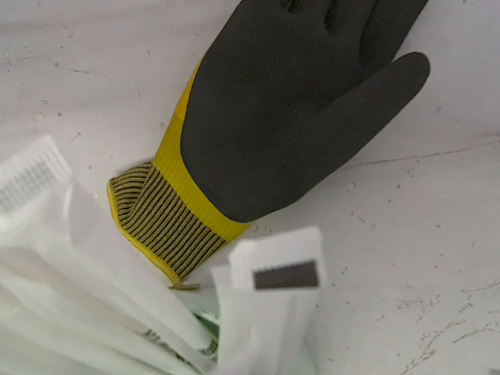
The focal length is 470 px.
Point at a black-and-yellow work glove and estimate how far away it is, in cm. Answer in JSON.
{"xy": [299, 82], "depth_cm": 27.0}
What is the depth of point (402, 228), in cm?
26.3
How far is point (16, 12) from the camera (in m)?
0.34
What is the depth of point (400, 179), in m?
0.27
